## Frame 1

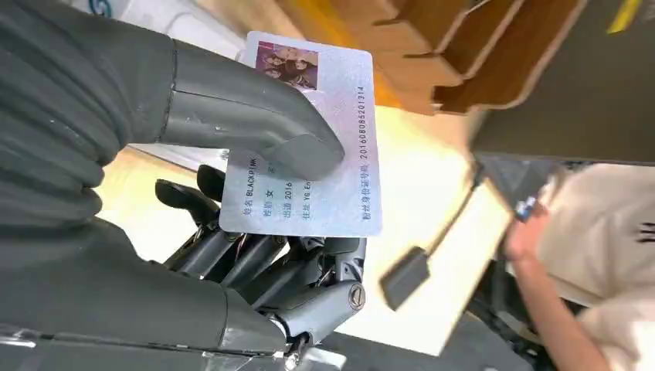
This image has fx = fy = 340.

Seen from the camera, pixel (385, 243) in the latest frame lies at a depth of 411 mm.
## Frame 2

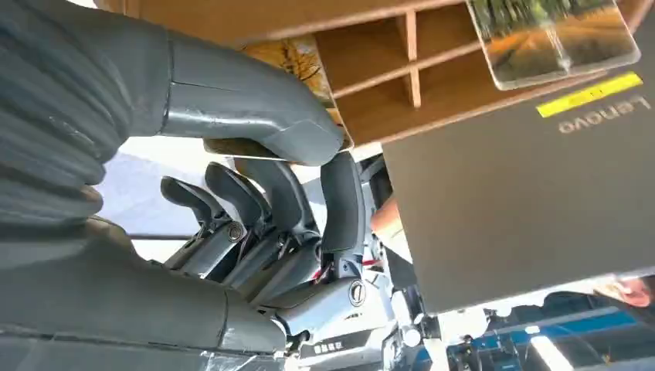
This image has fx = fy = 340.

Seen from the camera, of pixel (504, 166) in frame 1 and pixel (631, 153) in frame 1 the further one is pixel (504, 166) in frame 1.
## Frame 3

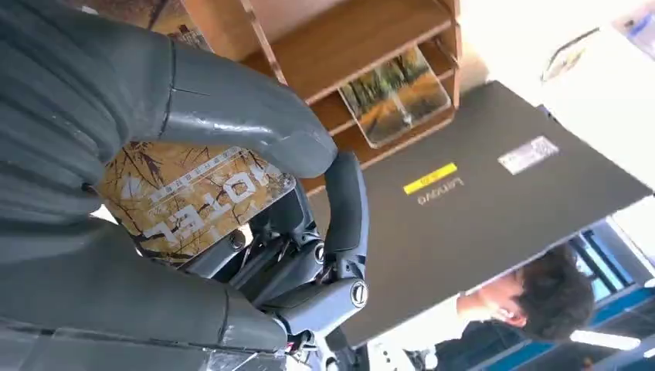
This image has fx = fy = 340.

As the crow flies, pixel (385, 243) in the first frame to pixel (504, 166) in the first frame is 220 mm.
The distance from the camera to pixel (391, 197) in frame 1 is 393 mm.
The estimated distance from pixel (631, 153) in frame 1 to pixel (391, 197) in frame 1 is 224 mm.
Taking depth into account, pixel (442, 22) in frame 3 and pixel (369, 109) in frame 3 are 76 mm apart.
